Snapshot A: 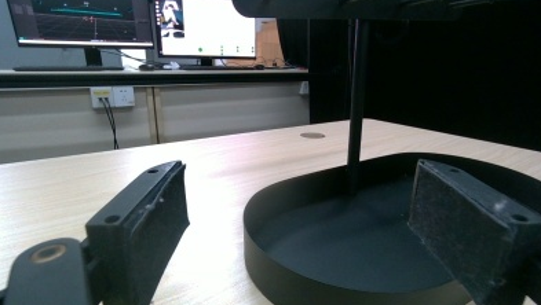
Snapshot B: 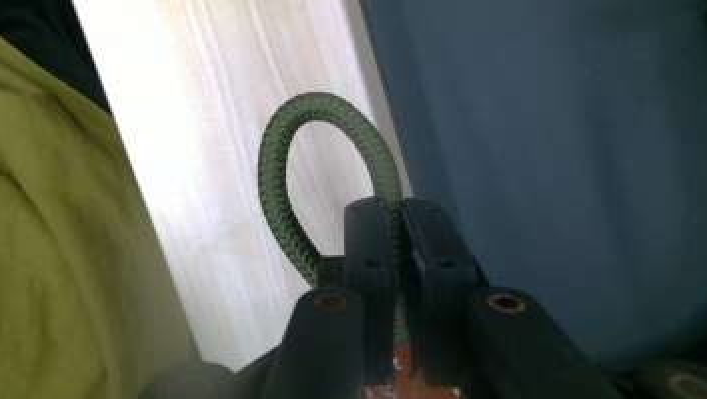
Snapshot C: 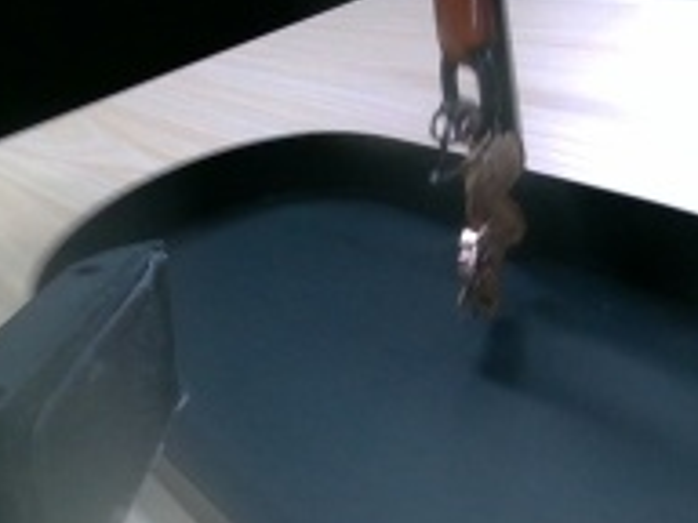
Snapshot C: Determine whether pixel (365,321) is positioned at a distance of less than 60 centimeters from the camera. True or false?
True.

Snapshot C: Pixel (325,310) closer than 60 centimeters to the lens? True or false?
True.

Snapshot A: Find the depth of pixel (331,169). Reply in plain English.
It's 30.0 centimeters away.

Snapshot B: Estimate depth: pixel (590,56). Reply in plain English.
It's 18.9 centimeters away.

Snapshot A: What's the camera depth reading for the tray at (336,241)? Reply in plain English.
That's 23.1 centimeters.

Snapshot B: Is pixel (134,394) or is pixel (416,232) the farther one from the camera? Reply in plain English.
Probably pixel (134,394).

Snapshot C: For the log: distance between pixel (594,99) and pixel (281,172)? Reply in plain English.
My estimate is 16.8 centimeters.

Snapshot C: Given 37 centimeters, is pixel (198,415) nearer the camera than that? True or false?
True.

